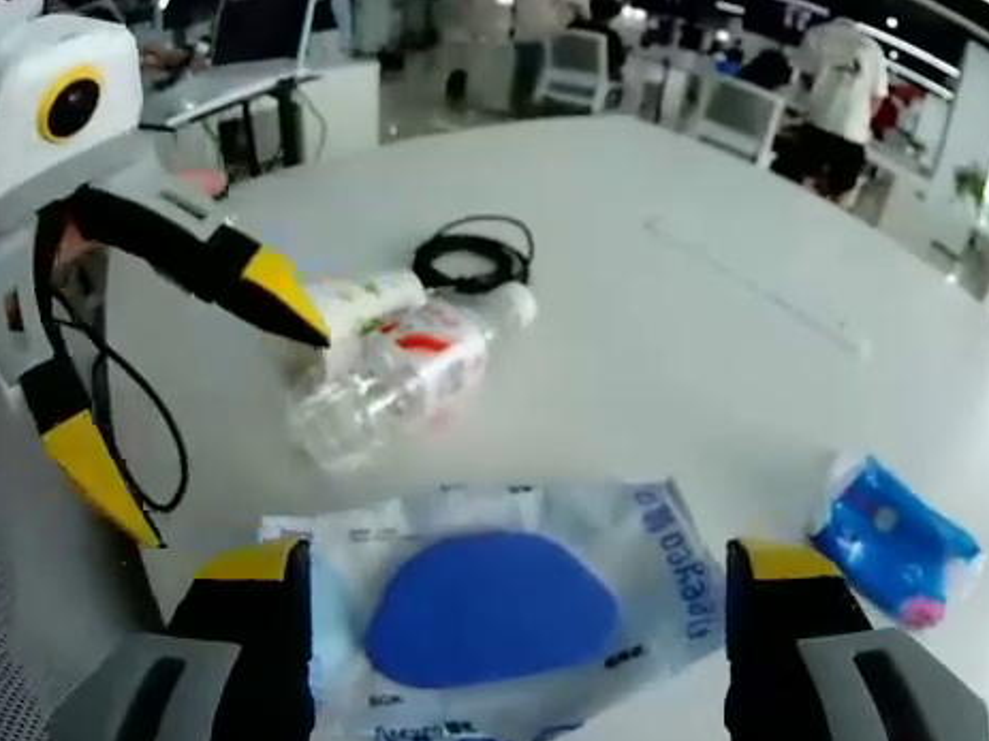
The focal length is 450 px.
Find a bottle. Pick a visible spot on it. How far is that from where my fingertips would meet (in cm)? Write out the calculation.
Where the fingertips would meet: pixel (548, 532), depth ≈ 12.8 cm
Bottle: pixel (428, 355), depth ≈ 24.4 cm
Forward = object depth - fingertip depth = 24.4 - 12.8 = 11.6 cm
Right of the fingertips ≈ -5.6 cm
Down from the fingertips ≈ -5.1 cm
Distance = √(forward² + right² + down²) = √(11.6² + (-5.6)² + (-5.1)²) = 13.9 cm
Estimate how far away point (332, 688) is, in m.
0.14
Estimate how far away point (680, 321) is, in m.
0.38
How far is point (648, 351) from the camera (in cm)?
34.2
